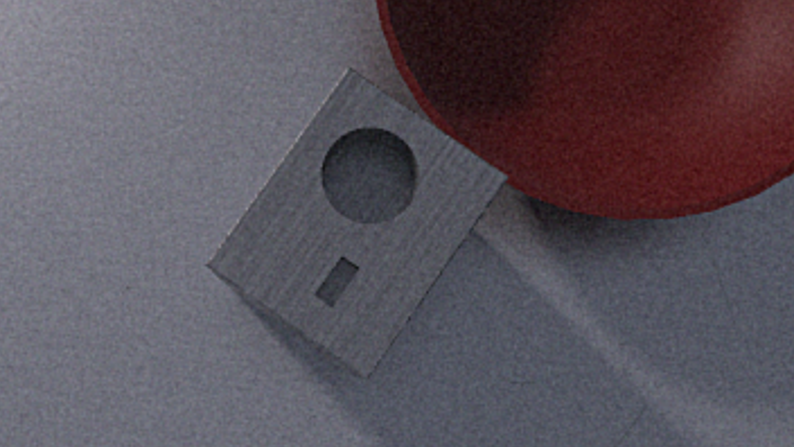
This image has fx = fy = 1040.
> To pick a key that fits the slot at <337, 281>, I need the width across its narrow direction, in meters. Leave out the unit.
0.005
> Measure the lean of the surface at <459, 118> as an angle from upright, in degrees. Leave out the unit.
33
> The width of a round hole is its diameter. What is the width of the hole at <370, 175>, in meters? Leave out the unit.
0.024
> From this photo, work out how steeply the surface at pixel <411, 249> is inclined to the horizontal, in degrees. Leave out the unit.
0
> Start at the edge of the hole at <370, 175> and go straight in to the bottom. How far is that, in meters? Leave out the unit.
0.017
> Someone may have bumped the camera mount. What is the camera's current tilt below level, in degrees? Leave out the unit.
81
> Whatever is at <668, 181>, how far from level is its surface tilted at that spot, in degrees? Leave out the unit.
54
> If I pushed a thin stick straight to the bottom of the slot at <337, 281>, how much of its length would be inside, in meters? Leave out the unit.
0.006
